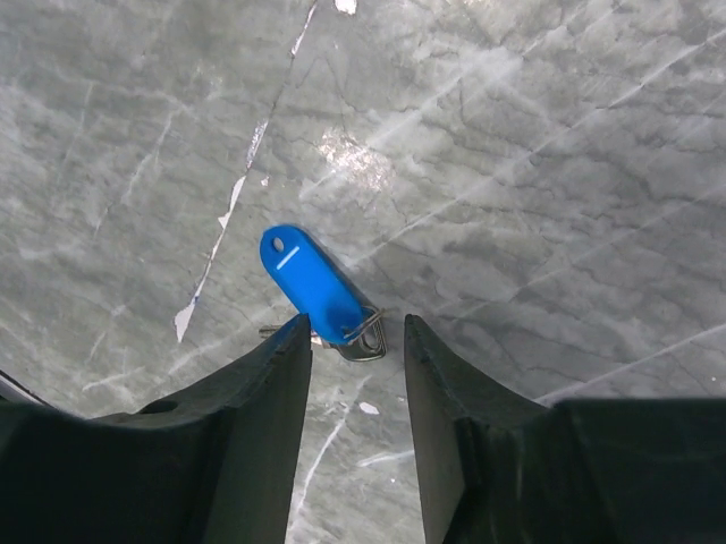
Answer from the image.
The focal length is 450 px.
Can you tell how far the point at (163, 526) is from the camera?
The camera is 5.4 cm from the point at (163, 526).
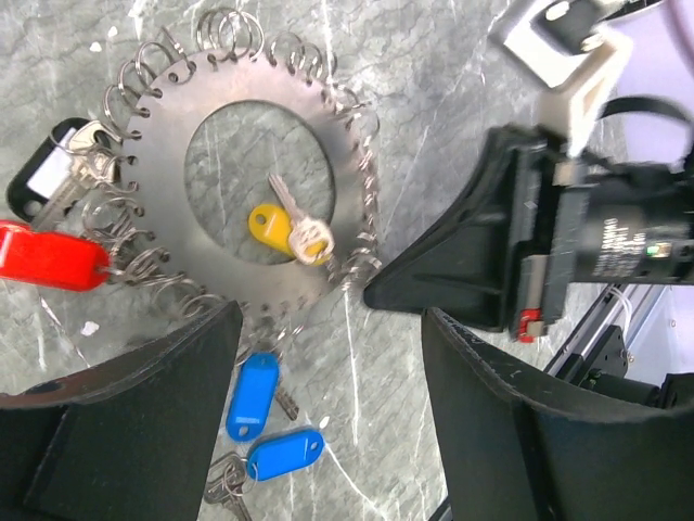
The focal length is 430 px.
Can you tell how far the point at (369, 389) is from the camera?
The camera is 28.1 cm from the point at (369, 389).
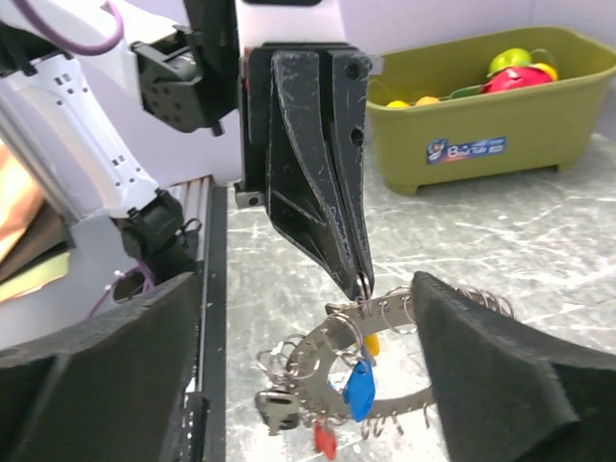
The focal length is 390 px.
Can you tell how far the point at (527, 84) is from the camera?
The camera is 55.5 cm from the point at (527, 84).
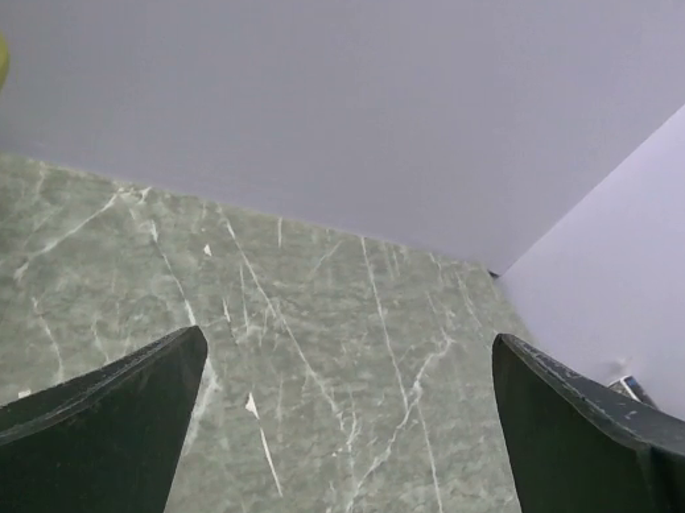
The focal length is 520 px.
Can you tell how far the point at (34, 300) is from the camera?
The camera is 42.2 cm from the point at (34, 300).
